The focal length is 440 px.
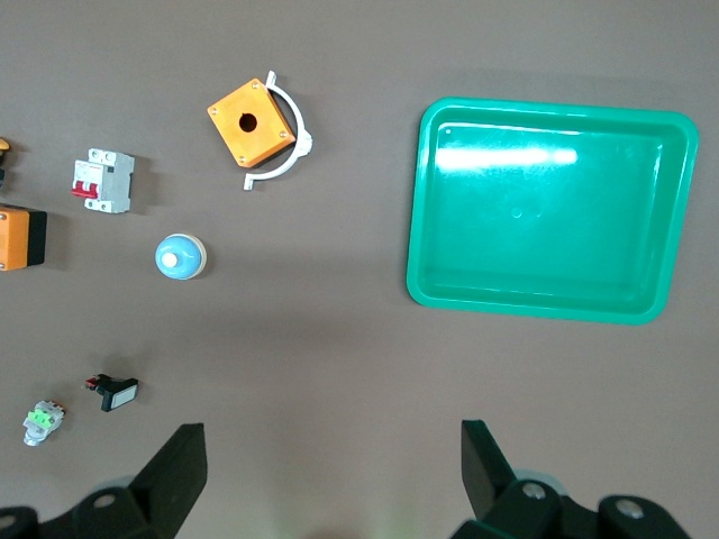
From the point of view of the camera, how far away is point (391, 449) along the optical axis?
63.5 cm

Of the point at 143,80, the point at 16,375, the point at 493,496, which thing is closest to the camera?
the point at 493,496

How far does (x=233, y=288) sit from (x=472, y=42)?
1.466 feet

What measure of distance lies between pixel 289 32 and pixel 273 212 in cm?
22.8

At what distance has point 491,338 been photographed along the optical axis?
596 millimetres

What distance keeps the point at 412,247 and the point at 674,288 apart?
351 mm

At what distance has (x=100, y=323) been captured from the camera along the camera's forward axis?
0.63 m

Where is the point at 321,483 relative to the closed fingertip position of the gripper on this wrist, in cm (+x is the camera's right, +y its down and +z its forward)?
(-5.0, 26.1, 48.9)

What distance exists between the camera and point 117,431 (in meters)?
0.66

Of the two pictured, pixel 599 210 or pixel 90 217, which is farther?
pixel 90 217

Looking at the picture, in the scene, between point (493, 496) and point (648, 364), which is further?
point (648, 364)

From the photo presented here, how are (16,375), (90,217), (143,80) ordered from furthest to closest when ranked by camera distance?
(16,375) → (90,217) → (143,80)

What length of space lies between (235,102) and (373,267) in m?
0.27

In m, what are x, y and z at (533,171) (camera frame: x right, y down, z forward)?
(0.218, -0.128, 0.553)

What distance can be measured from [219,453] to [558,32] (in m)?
0.74

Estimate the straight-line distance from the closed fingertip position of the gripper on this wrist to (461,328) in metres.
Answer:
0.46

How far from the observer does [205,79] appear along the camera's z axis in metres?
0.56

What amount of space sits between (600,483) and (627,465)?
46mm

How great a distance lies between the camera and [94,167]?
0.53 meters

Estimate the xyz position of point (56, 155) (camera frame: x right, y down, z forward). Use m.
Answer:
(-0.420, -0.159, 0.592)

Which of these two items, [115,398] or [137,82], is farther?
[115,398]

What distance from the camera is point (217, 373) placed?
633 millimetres

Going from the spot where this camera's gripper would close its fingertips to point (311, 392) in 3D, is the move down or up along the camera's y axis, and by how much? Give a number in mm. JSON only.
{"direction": "down", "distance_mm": 115}

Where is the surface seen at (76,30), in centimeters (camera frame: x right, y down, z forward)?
(-37.1, -31.3, 56.1)

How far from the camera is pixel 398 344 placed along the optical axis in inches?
23.87

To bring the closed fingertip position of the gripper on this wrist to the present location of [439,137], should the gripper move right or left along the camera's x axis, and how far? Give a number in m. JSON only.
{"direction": "right", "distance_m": 0.110}

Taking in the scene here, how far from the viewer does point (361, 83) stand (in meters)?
0.55
